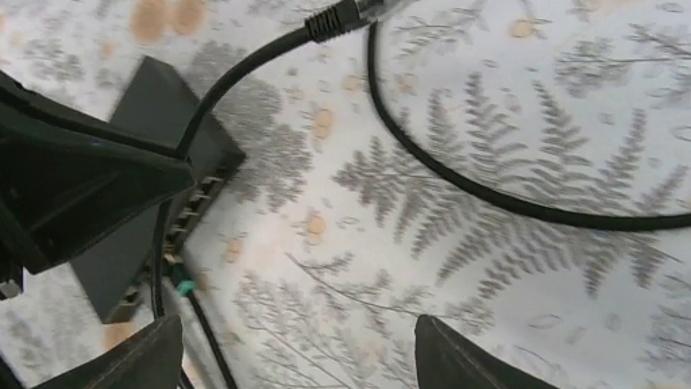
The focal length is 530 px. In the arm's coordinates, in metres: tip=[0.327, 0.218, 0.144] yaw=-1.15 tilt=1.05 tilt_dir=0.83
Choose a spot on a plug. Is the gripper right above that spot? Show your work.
Plug: pixel (363, 2)
Spot straight below the gripper: (453, 310)
Error right in the image ≈ 0.000 m
Error up in the image ≈ 0.113 m
Image right, in the arm's axes = (cos(yaw), sin(yaw)) = (cos(-1.15), sin(-1.15)) = (0.408, -0.913)
Image up, in the arm's axes = (-sin(yaw), cos(yaw)) = (0.913, 0.408)
Move = error right × image right + error up × image up = 0.000 × (0.408, -0.913) + 0.113 × (0.913, 0.408) = (0.103, 0.046) m
New position = tip + move = (0.327, 0.218) + (0.103, 0.046) = (0.430, 0.264) m
Length of the move = √(0.103² + 0.046²) = 0.113 m
Lined up (within 0.02 m)? 0.113 ≥ 0.02, so no
